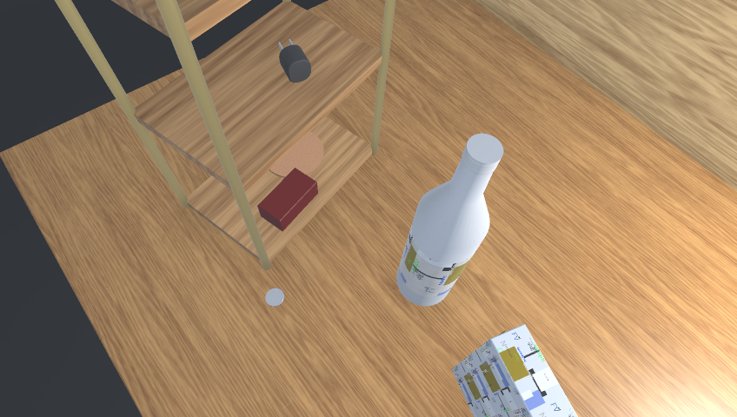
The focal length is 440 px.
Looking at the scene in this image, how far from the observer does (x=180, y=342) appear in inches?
21.92

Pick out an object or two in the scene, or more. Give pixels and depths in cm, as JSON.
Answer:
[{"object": "bottle", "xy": [448, 226], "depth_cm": 42.1}, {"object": "coin", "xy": [275, 297], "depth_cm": 59.0}, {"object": "block", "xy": [288, 199], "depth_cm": 61.4}, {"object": "plug", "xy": [295, 62], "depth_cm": 48.5}]

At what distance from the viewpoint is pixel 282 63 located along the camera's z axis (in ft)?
1.636

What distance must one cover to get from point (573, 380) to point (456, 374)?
15.2 centimetres

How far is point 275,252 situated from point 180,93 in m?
0.238

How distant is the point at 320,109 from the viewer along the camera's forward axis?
1.620 ft

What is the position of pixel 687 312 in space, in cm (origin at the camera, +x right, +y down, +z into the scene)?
(44.4, 14.5, 61.5)

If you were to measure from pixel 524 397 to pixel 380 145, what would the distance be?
0.449 metres

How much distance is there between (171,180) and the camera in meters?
0.588

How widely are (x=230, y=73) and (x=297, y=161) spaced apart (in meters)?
0.195

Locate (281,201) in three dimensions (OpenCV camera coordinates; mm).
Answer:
(-121, -10, 612)

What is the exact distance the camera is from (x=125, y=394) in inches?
44.68

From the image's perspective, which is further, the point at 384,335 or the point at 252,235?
the point at 384,335

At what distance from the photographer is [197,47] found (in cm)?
176.6

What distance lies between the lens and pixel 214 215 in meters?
0.632

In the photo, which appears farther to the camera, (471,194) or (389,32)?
(389,32)

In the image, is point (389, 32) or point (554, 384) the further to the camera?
point (389, 32)

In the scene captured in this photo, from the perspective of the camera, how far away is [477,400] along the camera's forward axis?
0.502 m
